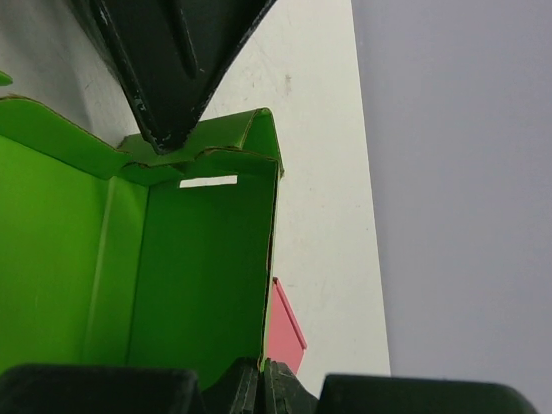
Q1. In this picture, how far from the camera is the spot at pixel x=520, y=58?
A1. 49.8 cm

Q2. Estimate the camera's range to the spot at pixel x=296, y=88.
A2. 38.9 cm

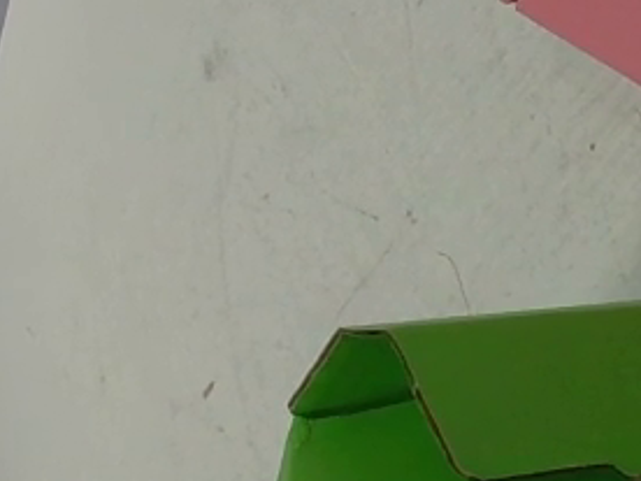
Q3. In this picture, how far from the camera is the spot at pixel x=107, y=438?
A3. 47.2 cm

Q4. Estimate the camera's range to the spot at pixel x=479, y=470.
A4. 10.6 cm

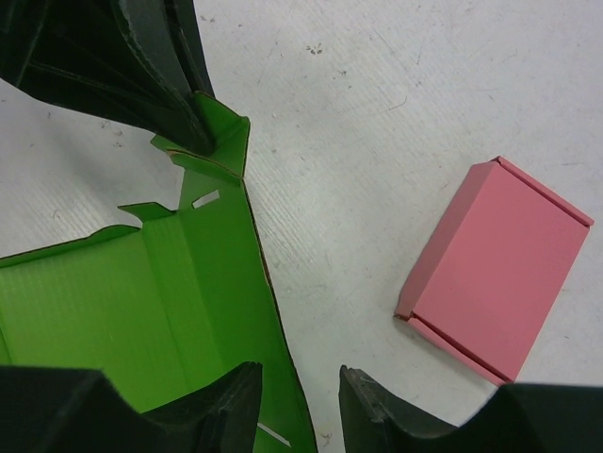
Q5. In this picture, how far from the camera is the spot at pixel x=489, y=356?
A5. 22.4 cm

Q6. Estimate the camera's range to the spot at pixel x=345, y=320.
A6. 24.1 cm

